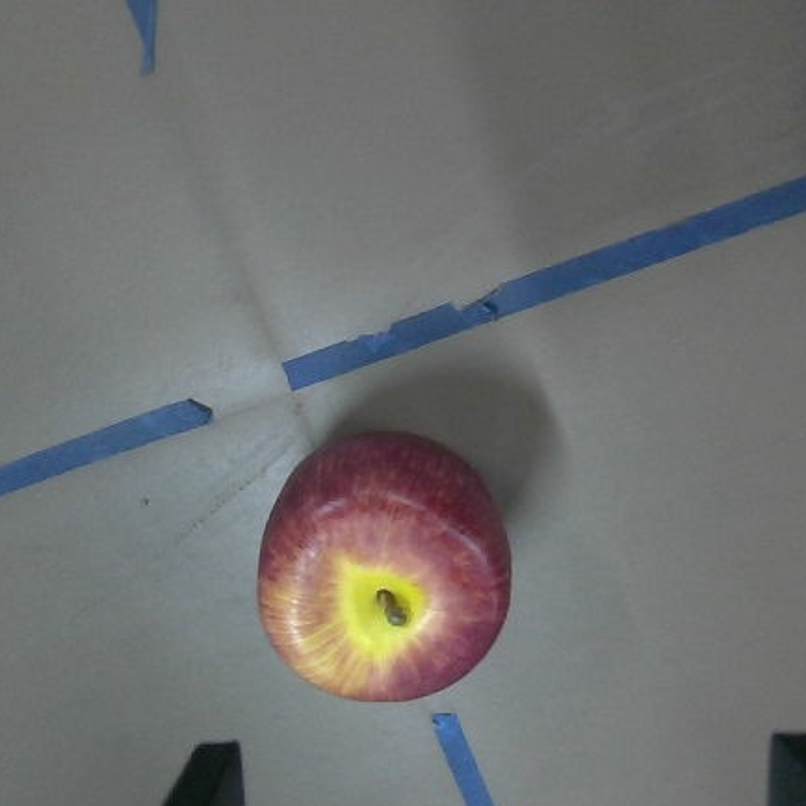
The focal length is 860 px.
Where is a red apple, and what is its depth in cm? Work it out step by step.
Position in the image: (385, 556)
Edges: (384, 433), (384, 699)
Apparent span = 699 − 433 = 266 px
Physical span ≈ 7.5 cm
Depth = focal length × physical span / apparent span = 860 × 7.5 / 266 = 24.2 cm
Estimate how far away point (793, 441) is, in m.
0.27
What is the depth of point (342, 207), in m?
0.26
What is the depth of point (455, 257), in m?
0.26
